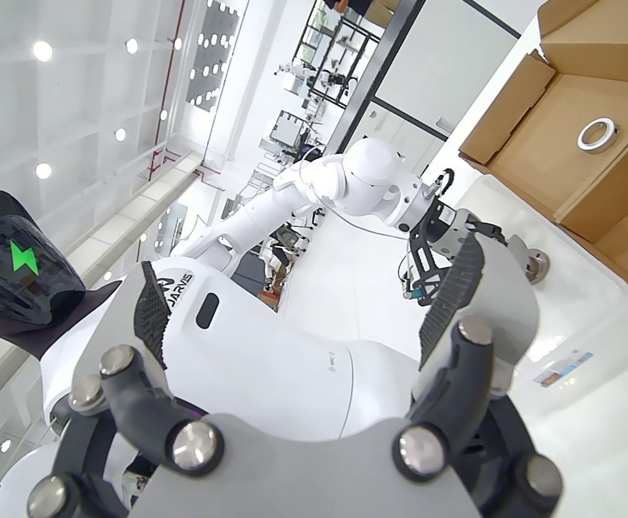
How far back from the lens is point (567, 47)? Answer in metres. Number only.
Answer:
0.43
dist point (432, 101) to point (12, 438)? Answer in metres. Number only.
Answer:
7.08
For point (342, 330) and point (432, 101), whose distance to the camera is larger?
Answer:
point (342, 330)
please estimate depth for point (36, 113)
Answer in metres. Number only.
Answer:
3.90
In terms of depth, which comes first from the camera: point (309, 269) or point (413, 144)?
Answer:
point (413, 144)
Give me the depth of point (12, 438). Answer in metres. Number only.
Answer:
4.47
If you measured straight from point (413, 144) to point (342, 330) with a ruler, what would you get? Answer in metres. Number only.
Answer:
2.28
